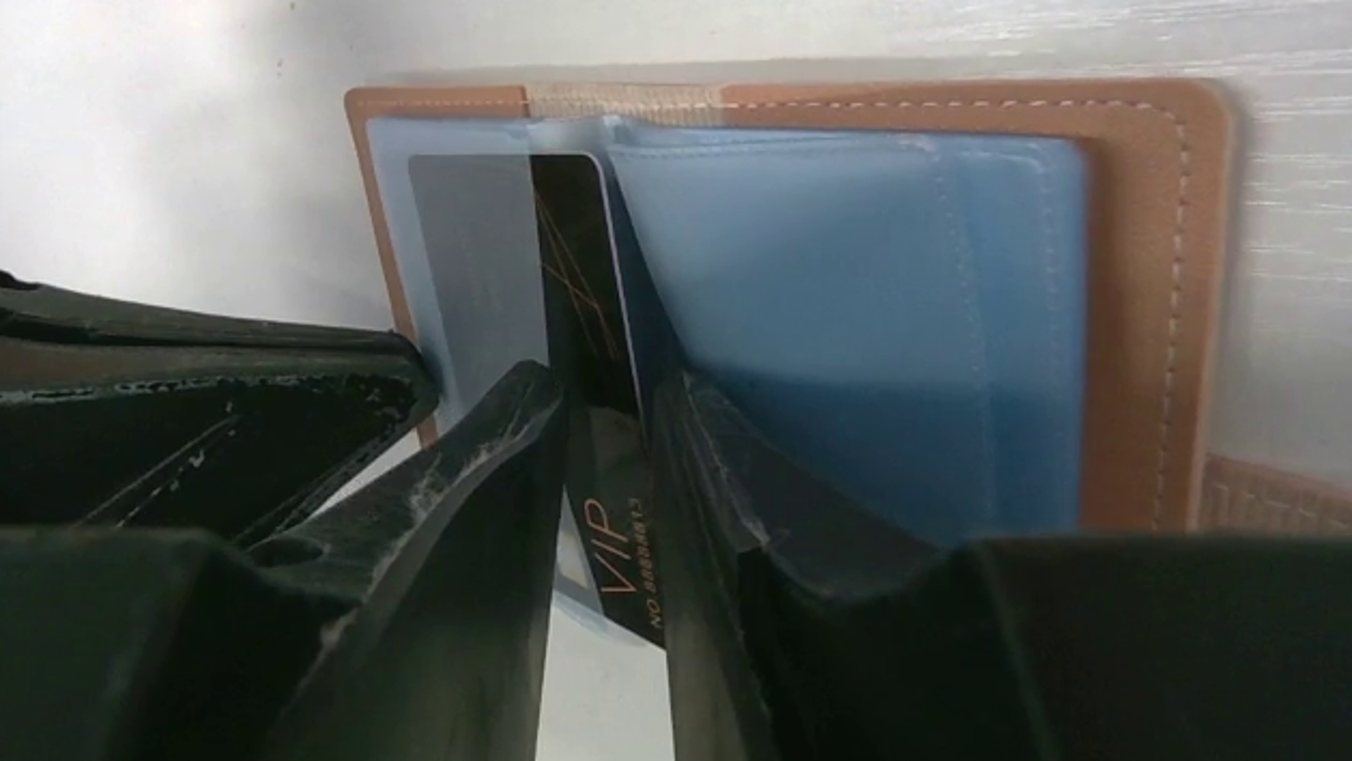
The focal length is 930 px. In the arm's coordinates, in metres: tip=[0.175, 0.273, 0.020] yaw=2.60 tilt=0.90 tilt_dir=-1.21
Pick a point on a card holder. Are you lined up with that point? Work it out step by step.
Card holder: at (869, 256)
Where the gripper would land if it went straight down: (621, 381)
Offset right in the picture ≈ 0.040 m
Offset up in the picture ≈ 0.031 m
Picture right, in the arm's axes = (cos(yaw), sin(yaw)) = (cos(2.60), sin(2.60)) = (-0.857, 0.516)
Picture up, in the arm's axes = (-sin(yaw), cos(yaw)) = (-0.516, -0.857)
Move = offset right · picture right + offset up · picture up = 0.040 · (-0.857, 0.516) + 0.031 · (-0.516, -0.857) = (-0.050, -0.006) m
Goal = tip + move = (0.175, 0.273) + (-0.050, -0.006) = (0.125, 0.267) m
Distance to move = √((-0.050)² + (-0.006)²) = 0.050 m
Lined up (within 0.02 m)? 0.050 ≥ 0.02, so no
